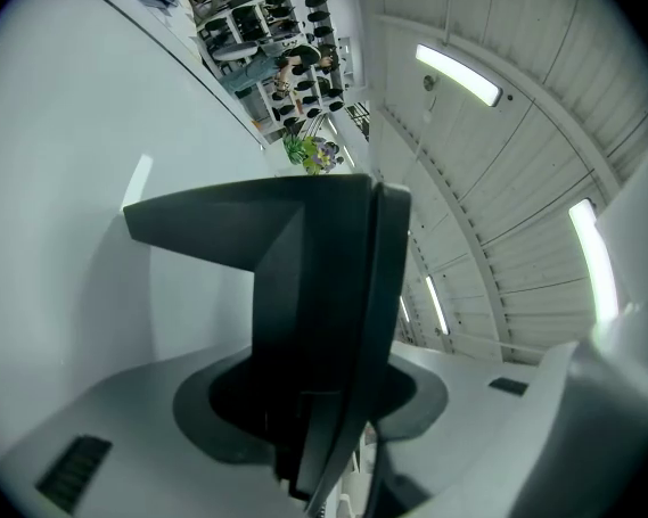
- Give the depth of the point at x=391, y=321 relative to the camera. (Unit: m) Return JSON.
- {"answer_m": 0.09}
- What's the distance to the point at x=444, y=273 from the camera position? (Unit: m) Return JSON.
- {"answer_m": 3.35}
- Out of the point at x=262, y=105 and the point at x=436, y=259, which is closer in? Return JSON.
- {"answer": "point at x=262, y=105"}
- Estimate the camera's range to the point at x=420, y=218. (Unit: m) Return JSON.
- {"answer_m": 3.68}
